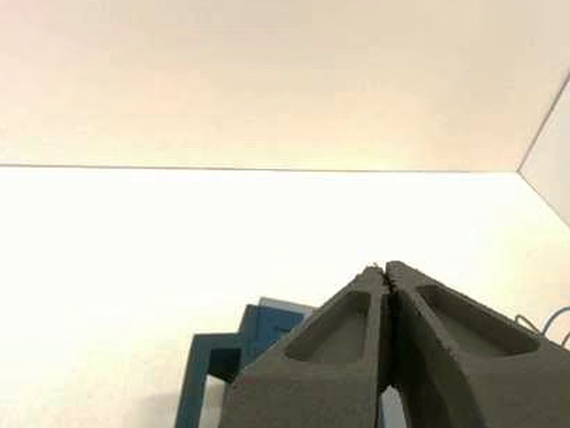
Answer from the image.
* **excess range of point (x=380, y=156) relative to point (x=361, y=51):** 126 millimeters
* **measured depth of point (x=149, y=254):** 618 millimeters
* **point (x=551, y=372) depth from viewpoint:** 80 millimeters
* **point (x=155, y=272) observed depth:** 601 millimeters
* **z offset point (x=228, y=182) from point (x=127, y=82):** 97 millimeters
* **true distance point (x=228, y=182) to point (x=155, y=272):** 174 millimeters
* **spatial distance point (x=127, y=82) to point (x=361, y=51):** 259 millimeters
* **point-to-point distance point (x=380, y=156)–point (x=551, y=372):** 748 millimeters
